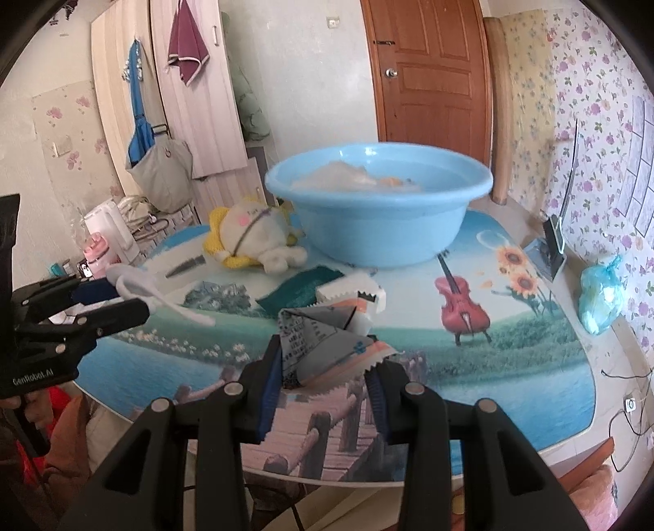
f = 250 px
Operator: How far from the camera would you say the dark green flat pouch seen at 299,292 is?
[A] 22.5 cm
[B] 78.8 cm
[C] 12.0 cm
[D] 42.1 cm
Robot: A
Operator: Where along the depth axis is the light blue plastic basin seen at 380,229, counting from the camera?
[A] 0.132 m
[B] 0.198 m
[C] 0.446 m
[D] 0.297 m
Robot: B
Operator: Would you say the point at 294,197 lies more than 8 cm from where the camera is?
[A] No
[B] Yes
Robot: B
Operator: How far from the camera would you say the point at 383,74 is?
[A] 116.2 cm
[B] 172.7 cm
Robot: A
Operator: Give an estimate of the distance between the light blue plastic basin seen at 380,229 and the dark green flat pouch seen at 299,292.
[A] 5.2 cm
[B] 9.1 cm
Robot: B
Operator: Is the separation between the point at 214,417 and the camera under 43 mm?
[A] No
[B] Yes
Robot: A
